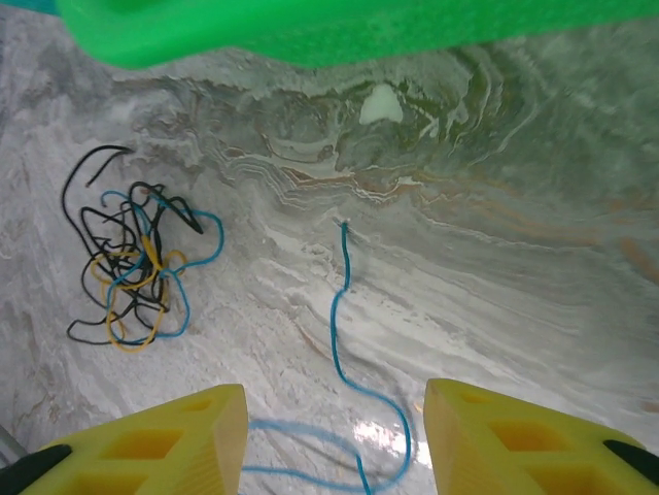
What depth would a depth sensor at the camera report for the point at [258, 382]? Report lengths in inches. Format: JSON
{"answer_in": 8.2}

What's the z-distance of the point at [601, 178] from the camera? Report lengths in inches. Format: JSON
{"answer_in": 5.0}

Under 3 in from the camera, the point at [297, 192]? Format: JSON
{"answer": false}

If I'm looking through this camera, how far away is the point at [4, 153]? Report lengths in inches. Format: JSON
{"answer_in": 17.8}

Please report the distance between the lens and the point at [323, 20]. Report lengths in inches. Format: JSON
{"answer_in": 3.2}

